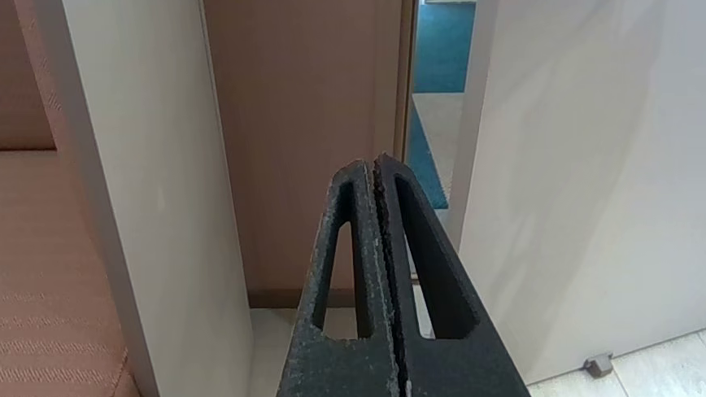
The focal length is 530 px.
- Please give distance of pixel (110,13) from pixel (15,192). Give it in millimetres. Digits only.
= 403
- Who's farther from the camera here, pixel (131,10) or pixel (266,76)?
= pixel (266,76)
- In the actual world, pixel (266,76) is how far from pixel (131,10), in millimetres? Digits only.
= 376
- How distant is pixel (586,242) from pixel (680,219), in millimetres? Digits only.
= 159
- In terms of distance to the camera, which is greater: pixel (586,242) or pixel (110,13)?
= pixel (586,242)
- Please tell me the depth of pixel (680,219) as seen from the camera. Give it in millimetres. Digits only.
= 795
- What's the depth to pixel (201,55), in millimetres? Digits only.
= 683
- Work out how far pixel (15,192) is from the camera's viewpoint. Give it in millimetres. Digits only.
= 675
